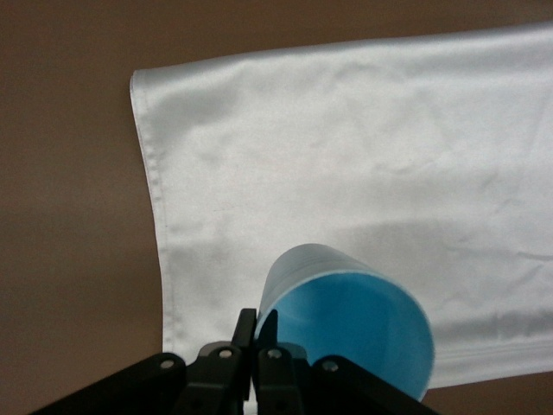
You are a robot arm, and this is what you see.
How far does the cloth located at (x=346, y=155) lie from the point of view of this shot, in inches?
13.4 in, roughly.
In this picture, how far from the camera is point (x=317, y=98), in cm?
About 33.3 cm from the camera.
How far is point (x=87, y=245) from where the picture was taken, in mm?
I'd say 338 mm.
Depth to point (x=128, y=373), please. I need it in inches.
The camera is 4.1 in from point (x=128, y=373).
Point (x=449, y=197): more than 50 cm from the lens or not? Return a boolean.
False
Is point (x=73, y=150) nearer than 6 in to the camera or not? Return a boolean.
False
